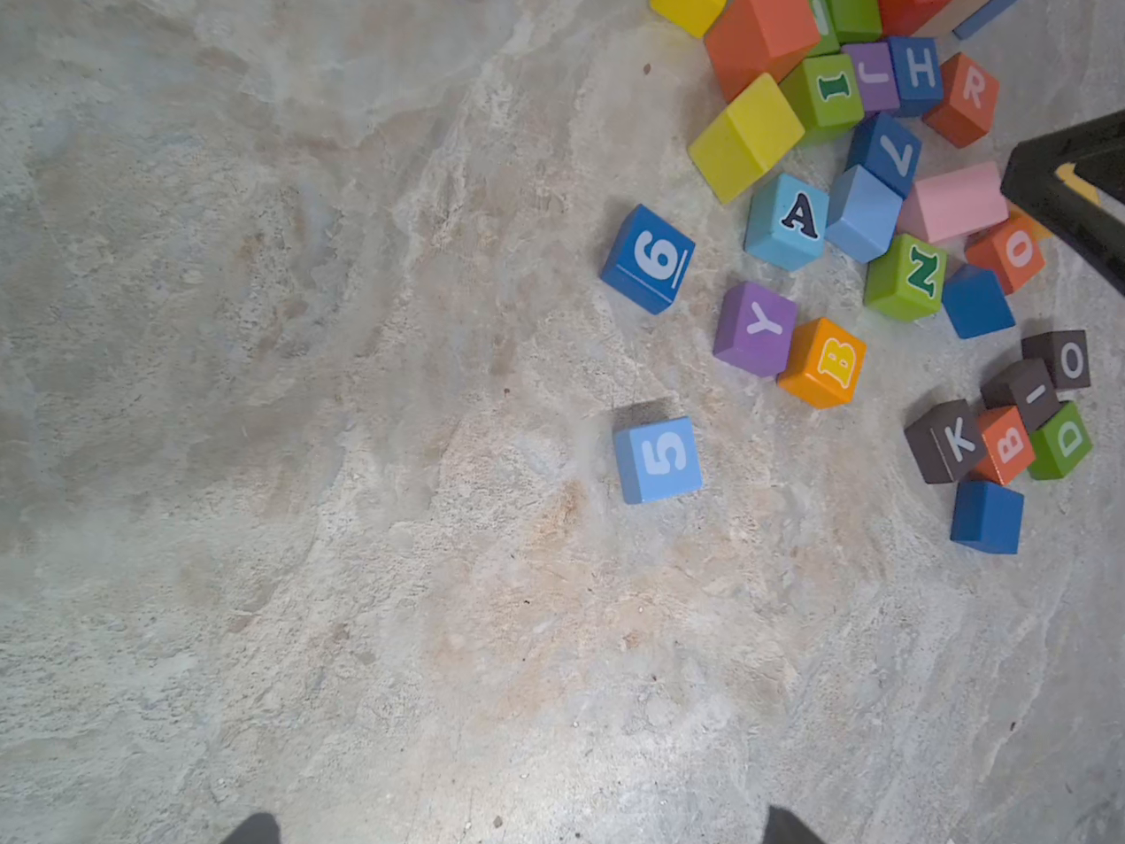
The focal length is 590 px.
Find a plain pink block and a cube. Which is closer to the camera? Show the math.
Plain pink block: at (954, 205), depth ≈ 29.6 cm
Cube: at (754, 131), depth ≈ 24.4 cm
Depths: 24.4 < 29.6
Closer: cube
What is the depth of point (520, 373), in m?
0.240
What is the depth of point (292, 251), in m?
0.214
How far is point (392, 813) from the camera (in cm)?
22.0
